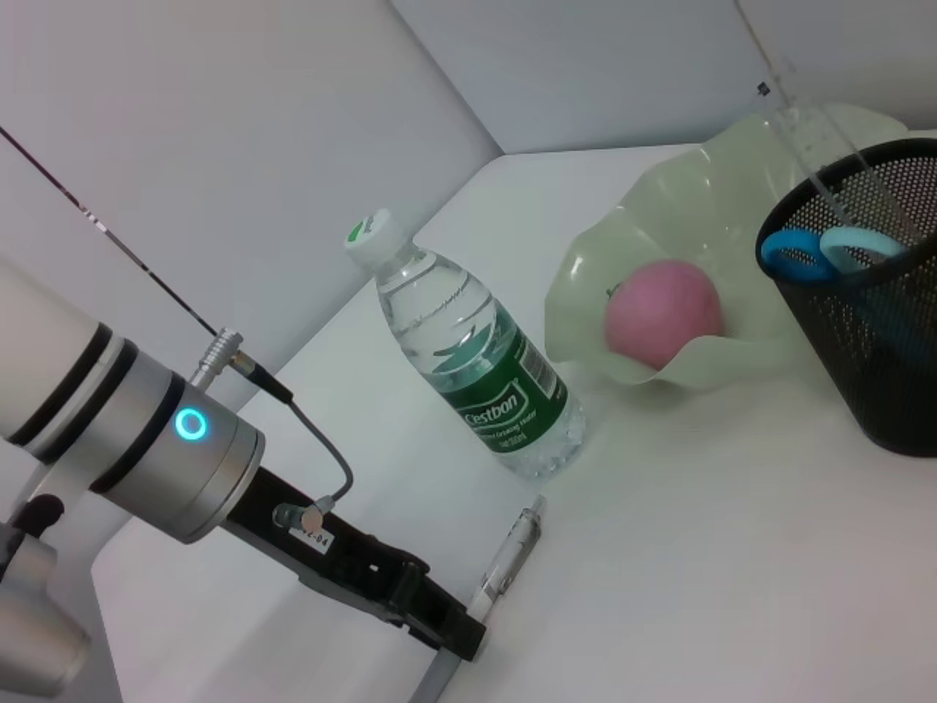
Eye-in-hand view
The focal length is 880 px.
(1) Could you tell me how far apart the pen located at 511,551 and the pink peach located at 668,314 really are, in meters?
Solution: distance from the pen located at 511,551 to the pink peach located at 668,314 is roughly 0.152 m
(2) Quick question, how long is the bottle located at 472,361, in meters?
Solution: The physical length of the bottle located at 472,361 comes to roughly 0.180 m.
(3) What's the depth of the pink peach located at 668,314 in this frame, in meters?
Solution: The camera sees the pink peach located at 668,314 at a depth of 0.475 m.
